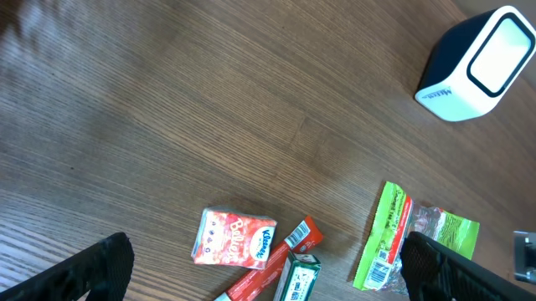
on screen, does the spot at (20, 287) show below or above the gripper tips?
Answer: Below.
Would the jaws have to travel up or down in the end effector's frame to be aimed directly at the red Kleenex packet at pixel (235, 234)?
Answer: Down.
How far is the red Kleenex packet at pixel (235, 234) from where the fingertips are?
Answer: 0.174 m.
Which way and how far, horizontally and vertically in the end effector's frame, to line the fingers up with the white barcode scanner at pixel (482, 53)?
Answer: Right 0.258 m; up 0.036 m.
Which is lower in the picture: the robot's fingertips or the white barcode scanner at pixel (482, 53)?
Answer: The robot's fingertips.
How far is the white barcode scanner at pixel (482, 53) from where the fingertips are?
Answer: 0.376 m.
